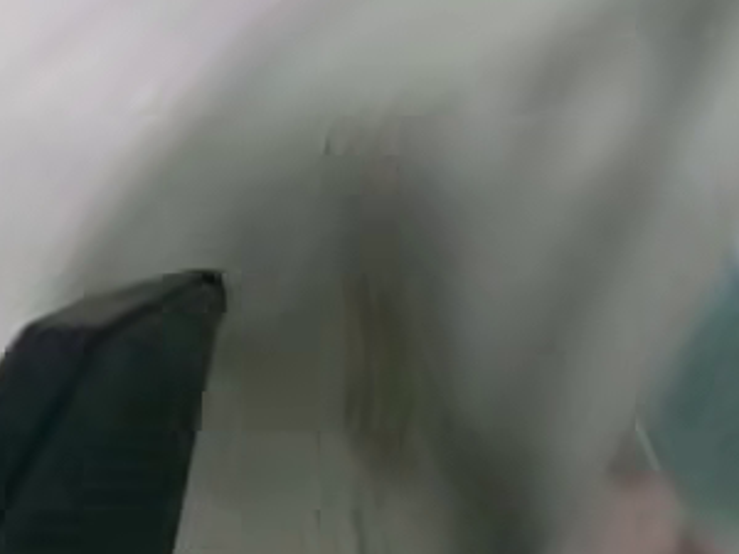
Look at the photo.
Figure out whether point (65,439) or point (117,48) is nearer the camera.
point (65,439)
I need to know which is nearer the camera, point (114,6) or point (146,412).
point (146,412)
Estimate the camera's range to point (183,377). Give it in millimeters. Digits only.
94
Say the depth of point (104,358). Give it in millimeters. Digits only.
77
How far is it from point (183,377) over to point (146,412)? Give it in millimeters. Digits only.
9
Can you tell how far point (82,414) is from the camera? Give it in millimeters. Digits only.
73
Tell me the distance between point (65,439) and point (104,358). Give it in millimeters. Digits only.
9
